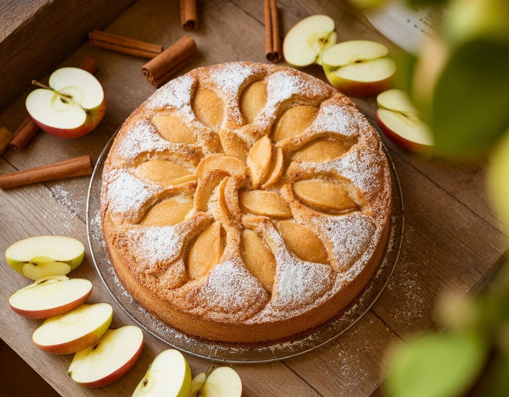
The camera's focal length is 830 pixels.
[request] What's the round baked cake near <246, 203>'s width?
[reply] 25.4 centimeters
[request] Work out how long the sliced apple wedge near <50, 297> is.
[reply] 7.2 centimeters
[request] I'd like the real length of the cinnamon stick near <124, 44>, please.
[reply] 7.8 centimeters
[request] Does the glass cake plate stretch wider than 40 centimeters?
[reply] Nope
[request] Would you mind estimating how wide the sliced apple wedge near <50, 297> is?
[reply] 3.5 centimeters
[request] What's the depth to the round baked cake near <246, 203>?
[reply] 72.9 centimeters
